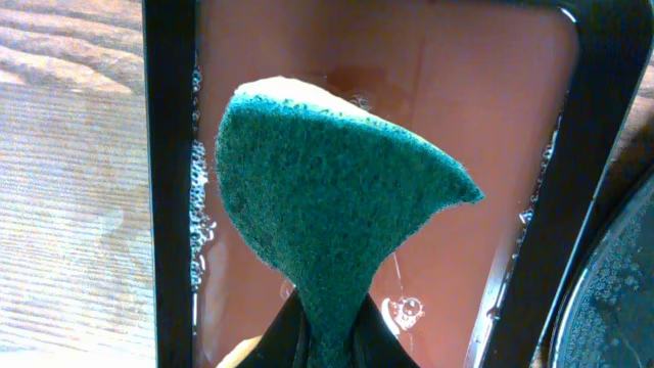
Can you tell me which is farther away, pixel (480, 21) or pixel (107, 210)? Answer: Pixel (107, 210).
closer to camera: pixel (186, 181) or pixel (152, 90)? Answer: Pixel (152, 90).
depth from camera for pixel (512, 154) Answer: Roughly 166 millimetres.
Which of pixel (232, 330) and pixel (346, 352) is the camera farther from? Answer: Pixel (232, 330).
